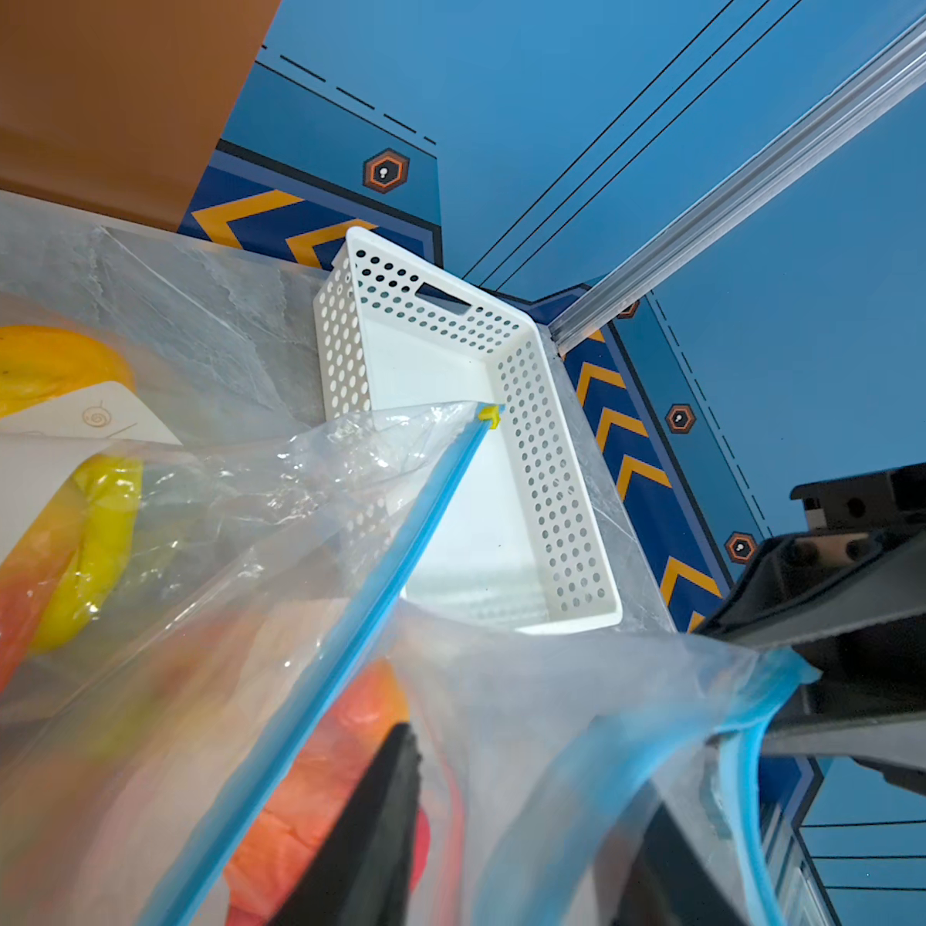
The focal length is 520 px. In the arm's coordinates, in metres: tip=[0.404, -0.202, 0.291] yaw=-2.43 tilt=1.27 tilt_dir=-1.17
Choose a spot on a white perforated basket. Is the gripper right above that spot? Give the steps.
White perforated basket: at (513, 567)
Going straight down, the gripper lands at: (104, 841)
Offset right in the picture ≈ 0.274 m
Offset up in the picture ≈ 0.230 m
Picture right, in the arm's axes = (cos(yaw), sin(yaw)) = (cos(-2.43), sin(-2.43)) = (-0.757, -0.653)
Picture up, in the arm's axes = (-sin(yaw), cos(yaw)) = (0.653, -0.757)
Move = offset right × picture right + offset up × picture up = 0.274 × (-0.757, -0.653) + 0.230 × (0.653, -0.757) = (-0.057, -0.353) m
Goal = tip + move = (0.404, -0.202) + (-0.057, -0.353) = (0.347, -0.555) m
Distance to move = √((-0.057)² + (-0.353)²) = 0.358 m
Lined up (within 0.02 m)? 0.358 ≥ 0.02, so no
